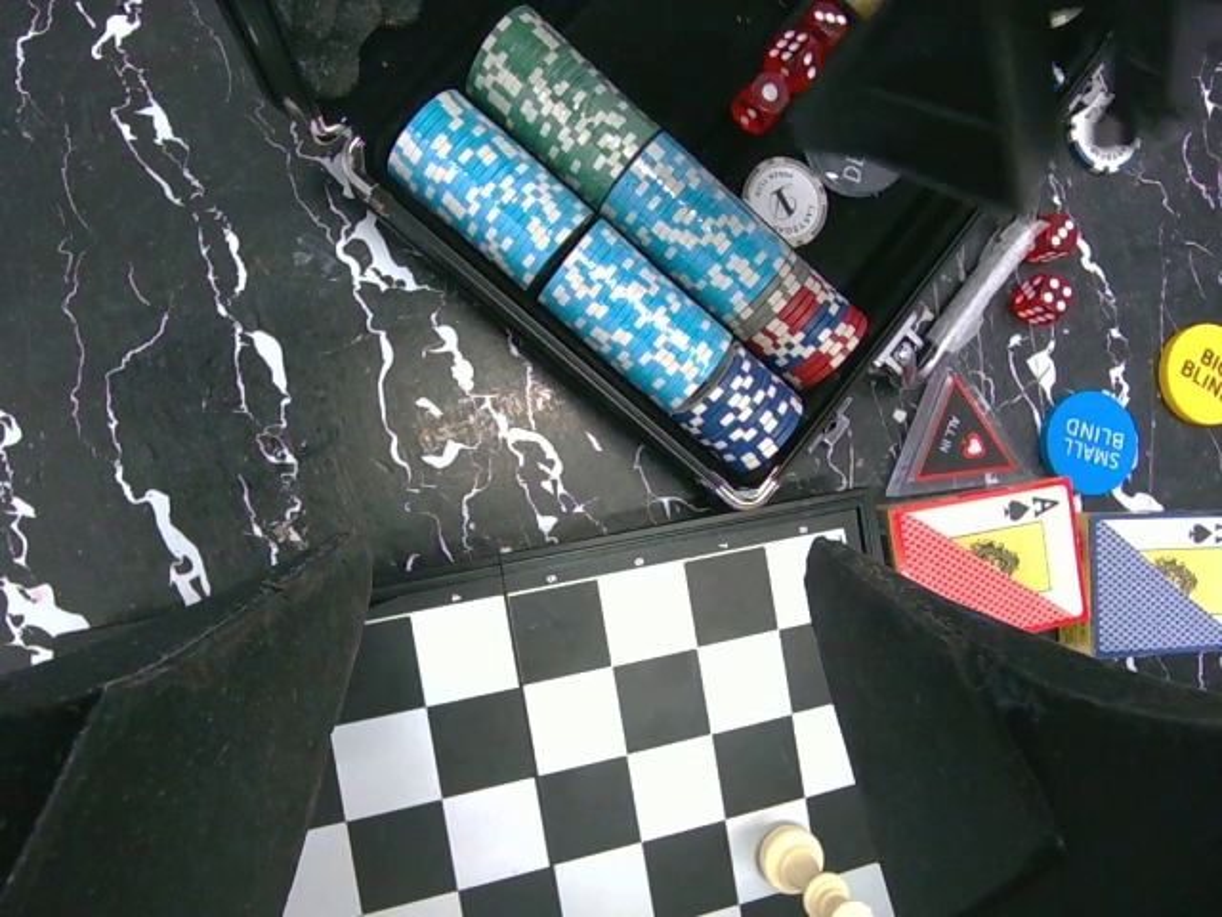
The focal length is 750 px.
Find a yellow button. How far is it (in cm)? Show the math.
Pixel: (1190, 371)
Endpoints: (1190, 327), (1190, 421)
Apparent size = 421 − 327 = 94 px
Actual size ≈ 4.7 cm
Distance from the camera = focal length × actual size ÷ apparent size = 750 × 4.7 ÷ 94 = 37.5 cm
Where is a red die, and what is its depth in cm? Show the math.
Pixel: (1041, 300)
Endpoints: (1042, 274), (1042, 323)
Apparent size = 323 − 274 = 49 px
Actual size ≈ 2.3 cm
Distance from the camera = focal length × actual size ÷ apparent size = 750 × 2.3 ÷ 49 = 35.2 cm
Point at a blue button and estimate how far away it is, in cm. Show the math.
Pixel: (1089, 428)
Endpoints: (1090, 392), (1090, 493)
Apparent size = 493 − 392 = 101 px
Actual size ≈ 4.8 cm
Distance from the camera = focal length × actual size ÷ apparent size = 750 × 4.8 ÷ 101 = 35.6 cm
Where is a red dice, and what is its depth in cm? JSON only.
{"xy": [760, 104], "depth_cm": 30.4}
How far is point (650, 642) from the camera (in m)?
0.297
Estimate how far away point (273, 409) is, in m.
0.294
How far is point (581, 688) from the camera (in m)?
0.292
